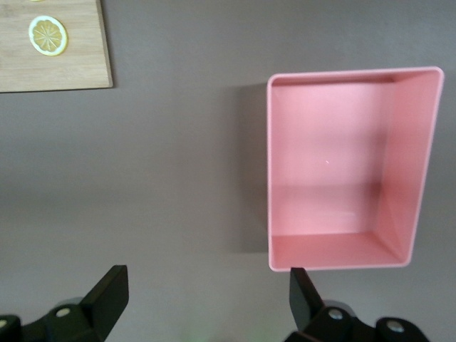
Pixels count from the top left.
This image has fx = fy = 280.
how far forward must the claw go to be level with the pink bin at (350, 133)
34.4 cm.
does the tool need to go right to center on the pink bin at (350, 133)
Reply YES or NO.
YES
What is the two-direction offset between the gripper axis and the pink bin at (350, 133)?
Right 23.3 cm and up 9.0 cm.
